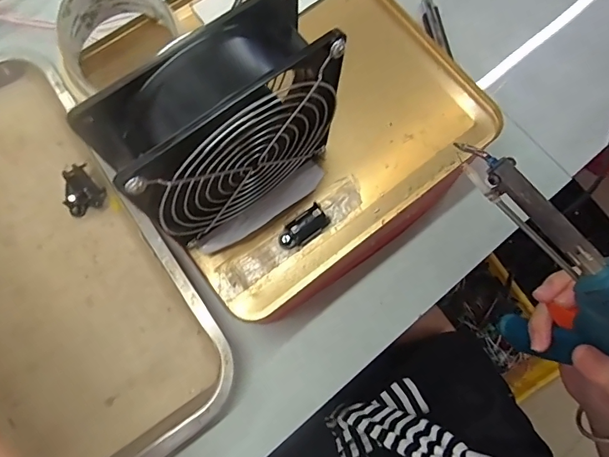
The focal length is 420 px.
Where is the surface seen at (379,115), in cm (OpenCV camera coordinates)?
(5.5, -8.3, 30.8)

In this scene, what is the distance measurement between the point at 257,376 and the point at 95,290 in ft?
0.469

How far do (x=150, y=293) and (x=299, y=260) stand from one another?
13.2 cm

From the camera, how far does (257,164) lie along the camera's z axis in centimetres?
23.0

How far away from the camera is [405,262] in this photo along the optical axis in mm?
334

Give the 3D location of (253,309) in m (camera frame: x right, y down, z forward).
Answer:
(-0.033, 0.052, 0.270)

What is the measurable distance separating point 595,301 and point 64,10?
36.9 cm

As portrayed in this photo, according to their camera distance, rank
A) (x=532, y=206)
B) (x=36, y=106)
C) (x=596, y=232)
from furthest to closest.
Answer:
(x=596, y=232) → (x=36, y=106) → (x=532, y=206)

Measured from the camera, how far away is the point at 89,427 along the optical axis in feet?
0.987

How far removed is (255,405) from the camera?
1.034 feet

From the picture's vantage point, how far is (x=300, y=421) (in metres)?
0.311

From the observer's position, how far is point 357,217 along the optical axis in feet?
0.935

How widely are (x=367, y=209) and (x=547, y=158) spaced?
19.5 centimetres

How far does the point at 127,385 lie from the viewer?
314 mm

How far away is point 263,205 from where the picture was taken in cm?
28.6

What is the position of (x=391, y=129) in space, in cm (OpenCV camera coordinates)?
(6.3, -7.1, 30.3)

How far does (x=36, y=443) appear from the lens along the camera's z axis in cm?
29.5

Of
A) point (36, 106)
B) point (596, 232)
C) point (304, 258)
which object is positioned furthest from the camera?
point (596, 232)

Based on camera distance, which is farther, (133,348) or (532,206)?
(133,348)

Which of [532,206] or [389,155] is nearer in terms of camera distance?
[532,206]

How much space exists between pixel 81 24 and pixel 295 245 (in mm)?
215

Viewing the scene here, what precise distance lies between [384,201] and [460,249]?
0.078 metres

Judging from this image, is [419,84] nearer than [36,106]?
Yes
